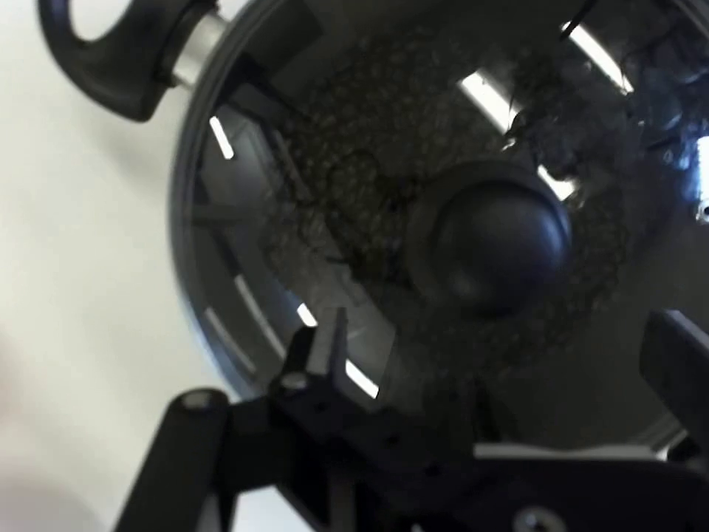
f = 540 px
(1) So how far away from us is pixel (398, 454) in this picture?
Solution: about 9 centimeters
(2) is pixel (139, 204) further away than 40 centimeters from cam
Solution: no
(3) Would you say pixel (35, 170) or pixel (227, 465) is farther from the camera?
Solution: pixel (35, 170)
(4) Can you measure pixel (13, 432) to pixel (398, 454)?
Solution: about 37 centimeters
